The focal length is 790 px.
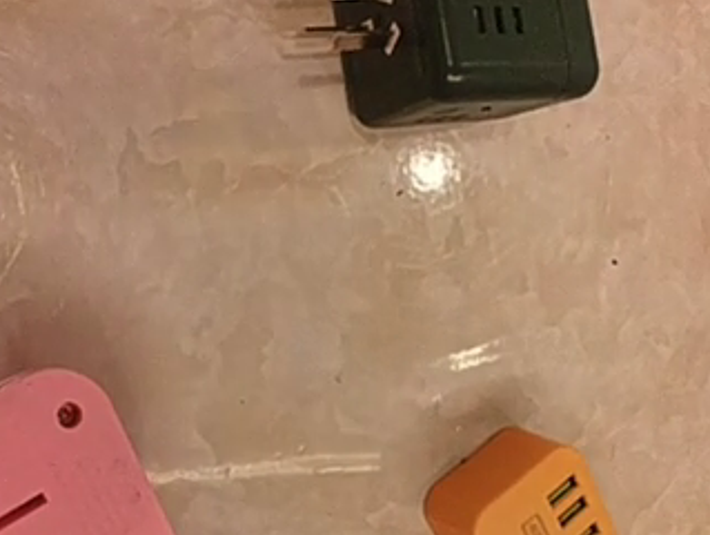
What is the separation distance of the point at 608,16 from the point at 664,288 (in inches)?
4.50

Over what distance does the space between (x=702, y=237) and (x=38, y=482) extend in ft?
0.92

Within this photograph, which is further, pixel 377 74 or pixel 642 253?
pixel 642 253

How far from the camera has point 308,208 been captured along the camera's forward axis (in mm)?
241

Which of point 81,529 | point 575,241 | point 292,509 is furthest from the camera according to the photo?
point 575,241

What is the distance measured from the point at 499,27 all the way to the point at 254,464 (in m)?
0.14

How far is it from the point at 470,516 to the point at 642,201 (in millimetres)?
149

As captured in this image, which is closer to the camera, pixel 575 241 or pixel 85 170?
pixel 85 170

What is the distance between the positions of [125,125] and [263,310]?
0.07 m

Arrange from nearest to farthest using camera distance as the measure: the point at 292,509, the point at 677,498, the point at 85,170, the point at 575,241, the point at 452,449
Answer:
the point at 85,170 < the point at 292,509 < the point at 452,449 < the point at 575,241 < the point at 677,498

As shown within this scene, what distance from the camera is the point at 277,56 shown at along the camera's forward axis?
9.36 inches

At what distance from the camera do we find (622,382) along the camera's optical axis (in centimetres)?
29.8

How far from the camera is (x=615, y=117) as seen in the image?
299mm

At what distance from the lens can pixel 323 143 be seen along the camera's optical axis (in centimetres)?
24.4

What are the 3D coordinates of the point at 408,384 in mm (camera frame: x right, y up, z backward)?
(17, -38, -256)

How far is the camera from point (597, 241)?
29.3 centimetres

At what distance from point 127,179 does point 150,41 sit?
4.2 centimetres

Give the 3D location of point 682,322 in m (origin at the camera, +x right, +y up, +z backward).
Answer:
(0.138, -0.021, -0.314)

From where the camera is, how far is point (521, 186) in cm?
27.7

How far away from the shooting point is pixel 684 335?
1.032 ft

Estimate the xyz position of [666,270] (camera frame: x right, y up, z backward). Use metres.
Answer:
(0.129, 0.001, -0.310)

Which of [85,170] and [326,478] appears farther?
[326,478]

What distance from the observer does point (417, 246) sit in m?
0.26
